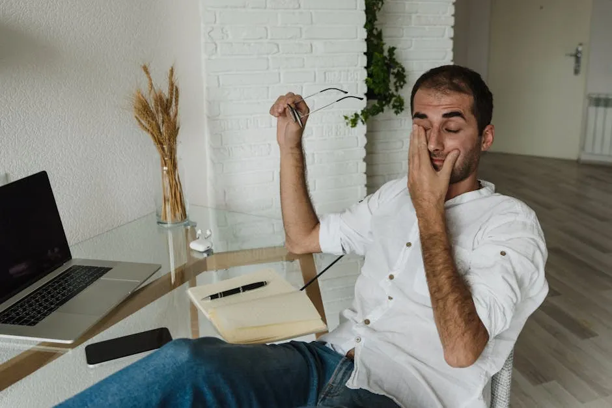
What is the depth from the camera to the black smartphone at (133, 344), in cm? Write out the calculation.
Edges: (85, 356), (171, 334)
True span parallel to the image plane ≈ 18.7 cm
Span in pixels = sqrt((171 - 85)^2 + (356 - 334)^2) = 89 px
Focal length ≈ 600 px
Distance = focal length * true span / span in pixels = 600 * 18.7 / 89 = 126.1 cm
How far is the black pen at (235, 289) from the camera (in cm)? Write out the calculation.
Edges: (202, 298), (267, 282)
True span parallel to the image plane ≈ 16.6 cm
Span in pixels = sqrt((267 - 202)^2 + (298 - 282)^2) = 67 px
Distance = focal length * true span / span in pixels = 600 * 16.6 / 67 = 148.7 cm
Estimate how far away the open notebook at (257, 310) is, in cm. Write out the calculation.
Edges: (187, 290), (326, 329)
True span parallel to the image plane ≈ 32.9 cm
Span in pixels = sqrt((326 - 187)^2 + (329 - 290)^2) = 144 px
Distance = focal length * true span / span in pixels = 600 * 32.9 / 144 = 137.1 cm
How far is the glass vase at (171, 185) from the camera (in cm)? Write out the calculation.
Edges: (169, 145), (168, 226)
True span parallel to the image plane ≈ 27.3 cm
Span in pixels = sqrt((169 - 168)^2 + (226 - 145)^2) = 81 px
Distance = focal length * true span / span in pixels = 600 * 27.3 / 81 = 202.2 cm
